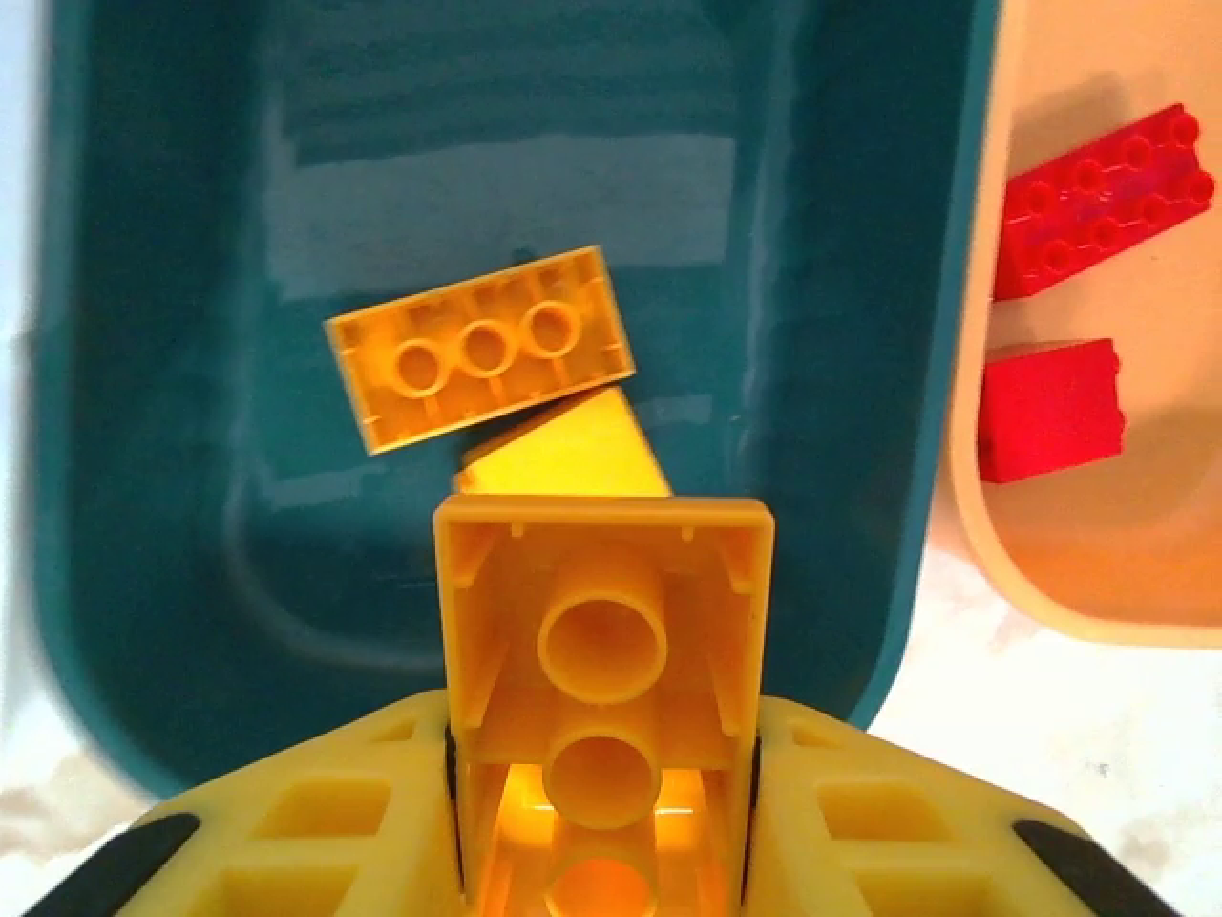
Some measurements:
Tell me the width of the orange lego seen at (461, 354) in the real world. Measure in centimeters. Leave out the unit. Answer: 3.1
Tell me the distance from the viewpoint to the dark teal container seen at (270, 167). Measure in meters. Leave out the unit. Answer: 0.181
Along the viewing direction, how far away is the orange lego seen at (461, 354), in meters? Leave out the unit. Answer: 0.173
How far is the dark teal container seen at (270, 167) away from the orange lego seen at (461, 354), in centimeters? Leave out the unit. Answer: 6.8
